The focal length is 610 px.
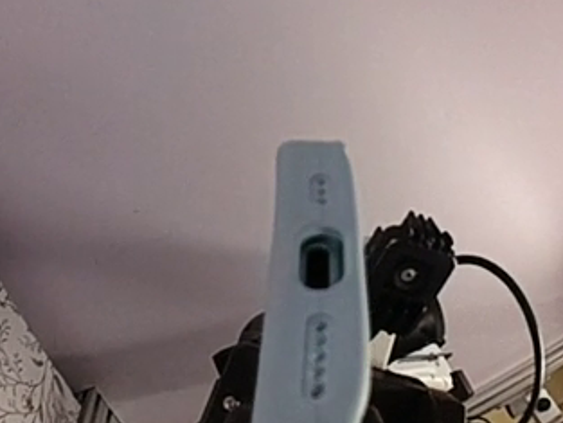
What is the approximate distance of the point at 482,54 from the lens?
763 millimetres

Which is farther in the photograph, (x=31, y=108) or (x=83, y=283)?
(x=83, y=283)

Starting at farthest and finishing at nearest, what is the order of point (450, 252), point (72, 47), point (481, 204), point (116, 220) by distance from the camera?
point (481, 204) > point (116, 220) > point (72, 47) > point (450, 252)

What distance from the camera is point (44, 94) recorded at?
704 millimetres

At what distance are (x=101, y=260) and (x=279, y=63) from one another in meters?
0.34

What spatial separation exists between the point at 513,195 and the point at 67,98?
60.7cm

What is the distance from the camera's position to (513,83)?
77.8cm

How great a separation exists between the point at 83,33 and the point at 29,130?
0.453ft

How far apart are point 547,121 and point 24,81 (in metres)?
0.70

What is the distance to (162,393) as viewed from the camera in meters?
0.83

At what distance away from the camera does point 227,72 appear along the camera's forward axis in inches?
28.67

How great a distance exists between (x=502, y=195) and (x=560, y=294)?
0.660 ft

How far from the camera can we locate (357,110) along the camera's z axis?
760 mm

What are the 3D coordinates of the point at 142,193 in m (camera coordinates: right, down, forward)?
(-0.172, -0.020, 0.752)

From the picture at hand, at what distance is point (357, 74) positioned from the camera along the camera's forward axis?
0.75 m

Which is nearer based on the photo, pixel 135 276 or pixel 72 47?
pixel 72 47

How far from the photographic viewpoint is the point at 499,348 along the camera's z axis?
0.87m

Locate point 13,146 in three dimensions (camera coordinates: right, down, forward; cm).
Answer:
(-33.5, -7.3, 71.5)

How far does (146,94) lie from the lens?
722 mm

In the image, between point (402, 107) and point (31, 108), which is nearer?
point (31, 108)

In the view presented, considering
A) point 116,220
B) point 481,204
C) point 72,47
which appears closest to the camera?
point 72,47

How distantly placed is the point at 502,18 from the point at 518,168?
0.682ft

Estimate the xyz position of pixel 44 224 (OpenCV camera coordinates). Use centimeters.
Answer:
(-30.1, 2.2, 74.4)
